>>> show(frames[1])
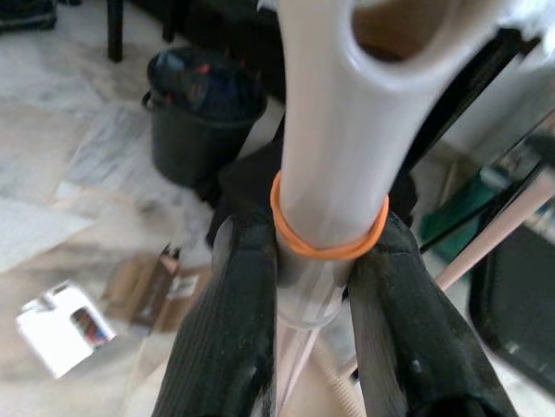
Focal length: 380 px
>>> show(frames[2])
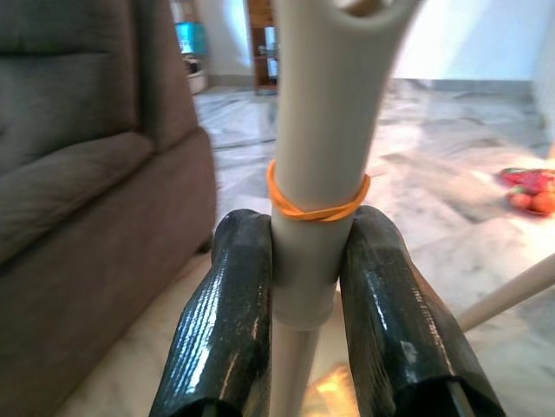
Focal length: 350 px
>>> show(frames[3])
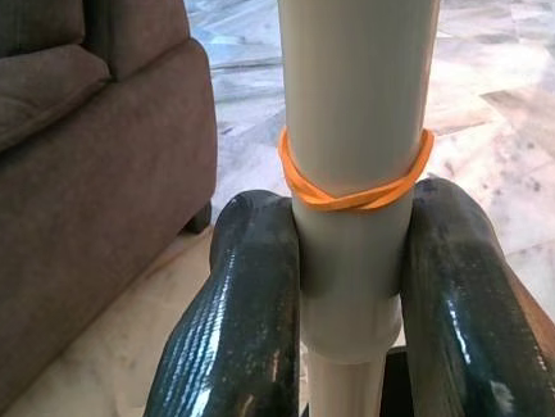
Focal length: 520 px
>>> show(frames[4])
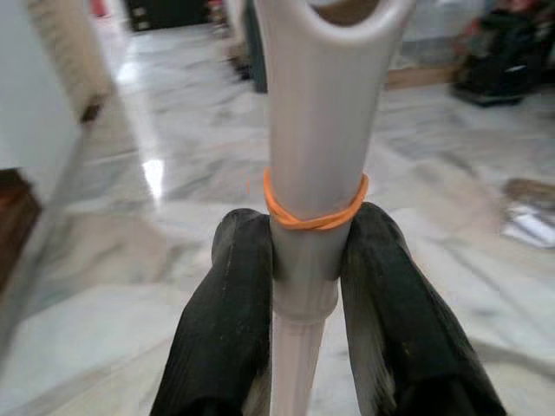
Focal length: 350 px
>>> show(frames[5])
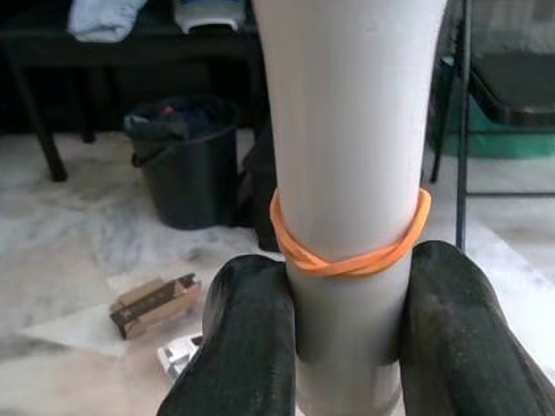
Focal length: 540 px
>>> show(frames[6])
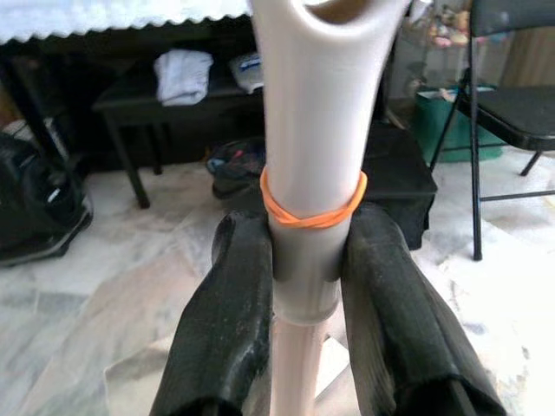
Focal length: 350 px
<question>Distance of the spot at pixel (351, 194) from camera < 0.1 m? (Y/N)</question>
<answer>Y</answer>
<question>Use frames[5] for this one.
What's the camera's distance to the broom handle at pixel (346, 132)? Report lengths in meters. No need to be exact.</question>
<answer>0.07</answer>
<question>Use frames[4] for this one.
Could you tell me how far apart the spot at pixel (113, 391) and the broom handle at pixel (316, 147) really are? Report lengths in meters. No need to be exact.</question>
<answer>0.93</answer>
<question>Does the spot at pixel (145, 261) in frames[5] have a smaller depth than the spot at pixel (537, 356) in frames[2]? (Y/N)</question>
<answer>N</answer>
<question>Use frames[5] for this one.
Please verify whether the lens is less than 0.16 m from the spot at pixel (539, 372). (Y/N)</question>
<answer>Y</answer>
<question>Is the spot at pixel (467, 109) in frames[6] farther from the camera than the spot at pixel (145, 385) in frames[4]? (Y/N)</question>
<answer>Y</answer>
